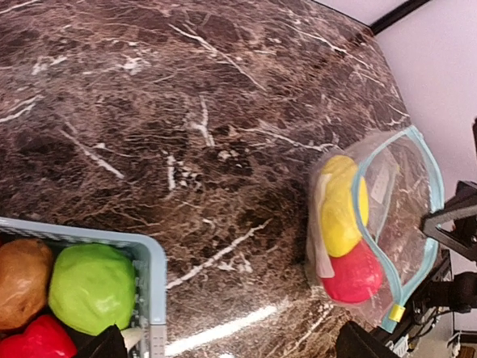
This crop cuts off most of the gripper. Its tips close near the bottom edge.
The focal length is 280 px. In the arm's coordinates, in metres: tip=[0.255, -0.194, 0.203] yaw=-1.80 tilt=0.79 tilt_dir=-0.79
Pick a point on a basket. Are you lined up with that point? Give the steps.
Basket: pixel (145, 252)
Spot straight below the gripper: (161, 302)
Gap right in the image ≈ -0.009 m
Gap up in the image ≈ 0.036 m
Image right, in the arm's axes = (cos(yaw), sin(yaw)) = (cos(-1.80), sin(-1.80)) = (-0.227, -0.974)
Image up, in the arm's axes = (-sin(yaw), cos(yaw)) = (0.974, -0.227)
Move = gap right × image right + gap up × image up = -0.009 × (-0.227, -0.974) + 0.036 × (0.974, -0.227) = (0.037, 0.001) m
Goal = tip + move = (0.255, -0.194) + (0.037, 0.001) = (0.292, -0.193) m
Length of the move = √(0.037² + 0.001²) = 0.037 m
Lined up (within 0.02 m)? 0.037 ≥ 0.02, so no
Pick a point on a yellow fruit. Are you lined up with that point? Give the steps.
Yellow fruit: pixel (341, 234)
Spot straight below the gripper: (161, 302)
Gap right in the image ≈ 0.168 m
Gap up in the image ≈ 0.049 m
Image right, in the arm's axes = (cos(yaw), sin(yaw)) = (cos(-1.80), sin(-1.80)) = (-0.227, -0.974)
Image up, in the arm's axes = (-sin(yaw), cos(yaw)) = (0.974, -0.227)
Move = gap right × image right + gap up × image up = 0.168 × (-0.227, -0.974) + 0.049 × (0.974, -0.227) = (0.010, -0.175) m
Goal = tip + move = (0.255, -0.194) + (0.010, -0.175) = (0.265, -0.369) m
Length of the move = √(0.010² + (-0.175)²) = 0.175 m
Lined up (within 0.02 m)? 0.175 ≥ 0.02, so no
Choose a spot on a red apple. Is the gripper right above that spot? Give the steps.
Red apple: pixel (357, 279)
Spot straight below the gripper: (161, 302)
Gap right in the image ≈ 0.191 m
Gap up in the image ≈ 0.004 m
Image right, in the arm's axes = (cos(yaw), sin(yaw)) = (cos(-1.80), sin(-1.80)) = (-0.227, -0.974)
Image up, in the arm's axes = (-sin(yaw), cos(yaw)) = (0.974, -0.227)
Move = gap right × image right + gap up × image up = 0.191 × (-0.227, -0.974) + 0.004 × (0.974, -0.227) = (-0.039, -0.187) m
Goal = tip + move = (0.255, -0.194) + (-0.039, -0.187) = (0.216, -0.381) m
Length of the move = √((-0.039)² + (-0.187)²) = 0.191 m
Lined up (within 0.02 m)? 0.191 ≥ 0.02, so no
